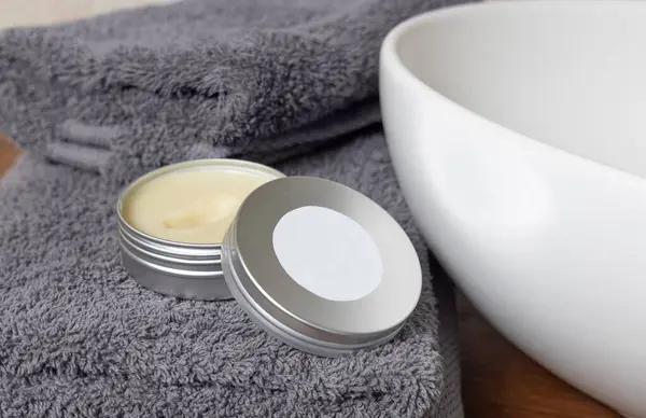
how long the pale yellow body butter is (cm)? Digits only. 5.7
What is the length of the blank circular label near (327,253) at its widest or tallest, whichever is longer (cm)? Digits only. 4.0
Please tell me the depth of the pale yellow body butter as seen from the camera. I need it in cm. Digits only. 39.9
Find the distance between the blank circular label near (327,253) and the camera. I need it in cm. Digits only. 36.4
